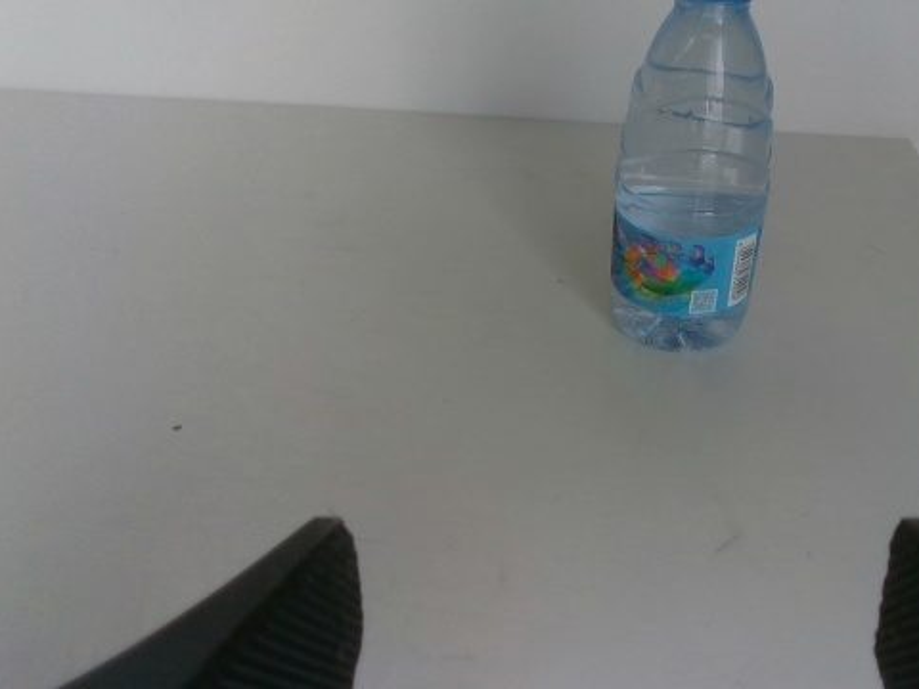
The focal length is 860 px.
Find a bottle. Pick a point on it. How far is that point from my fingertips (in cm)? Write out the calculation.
Where the fingertips would meet: pixel (627, 574), depth ≈ 11.9 cm
Bottle: pixel (692, 171), depth ≈ 34.3 cm
Forward = object depth - fingertip depth = 34.3 - 11.9 = 22.4 cm
Right of the fingertips ≈ 3.8 cm
Down from the fingertips ≈ -10.0 cm
Straight-line distance = sqrt(forward^2 + right^2 + down^2) = sqrt(22.4^2 + 3.8^2 + (-10.0)^2) = 24.8 cm
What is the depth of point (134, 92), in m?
0.628
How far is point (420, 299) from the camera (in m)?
0.421
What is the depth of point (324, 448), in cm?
33.3
